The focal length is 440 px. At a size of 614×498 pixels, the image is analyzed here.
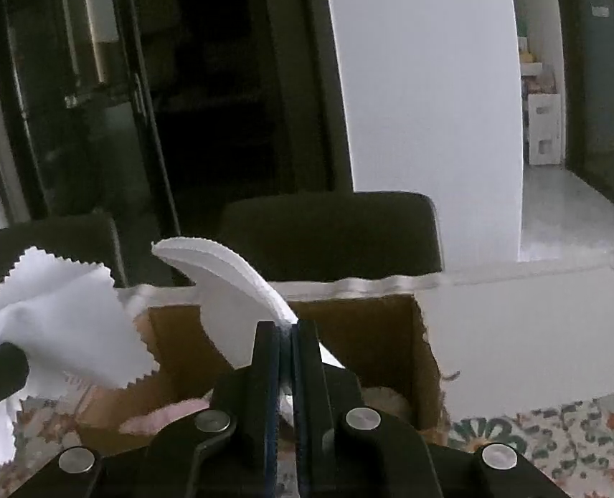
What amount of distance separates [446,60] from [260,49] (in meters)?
0.656

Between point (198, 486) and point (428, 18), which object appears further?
point (428, 18)

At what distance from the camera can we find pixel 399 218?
67.5cm

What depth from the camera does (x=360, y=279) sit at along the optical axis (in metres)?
0.669

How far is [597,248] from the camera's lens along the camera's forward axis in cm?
200.3

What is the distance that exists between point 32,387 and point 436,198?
1.432m

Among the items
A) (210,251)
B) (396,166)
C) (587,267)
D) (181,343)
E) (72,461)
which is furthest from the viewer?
(396,166)

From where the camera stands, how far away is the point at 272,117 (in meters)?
1.568

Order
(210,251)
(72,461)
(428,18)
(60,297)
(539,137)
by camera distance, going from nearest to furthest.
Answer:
1. (72,461)
2. (210,251)
3. (60,297)
4. (428,18)
5. (539,137)

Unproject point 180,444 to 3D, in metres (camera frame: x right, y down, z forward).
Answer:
(-0.022, 0.036, 0.072)

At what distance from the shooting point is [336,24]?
48.69 inches

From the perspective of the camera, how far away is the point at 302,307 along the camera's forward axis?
1.151 ft

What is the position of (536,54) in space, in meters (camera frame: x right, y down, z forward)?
(1.994, -1.615, 3.162)

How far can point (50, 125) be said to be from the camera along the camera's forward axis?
64.14 inches

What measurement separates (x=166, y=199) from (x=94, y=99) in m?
0.516

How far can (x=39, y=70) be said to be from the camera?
1.523 m

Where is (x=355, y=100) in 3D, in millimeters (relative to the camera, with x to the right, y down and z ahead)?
(157, -466, 1339)

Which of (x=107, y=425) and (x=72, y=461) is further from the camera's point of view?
(x=107, y=425)

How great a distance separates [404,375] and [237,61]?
1411 millimetres

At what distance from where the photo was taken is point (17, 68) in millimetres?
1519

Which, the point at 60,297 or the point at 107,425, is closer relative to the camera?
the point at 60,297

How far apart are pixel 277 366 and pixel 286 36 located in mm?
1533

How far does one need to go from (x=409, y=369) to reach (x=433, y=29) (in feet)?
3.896
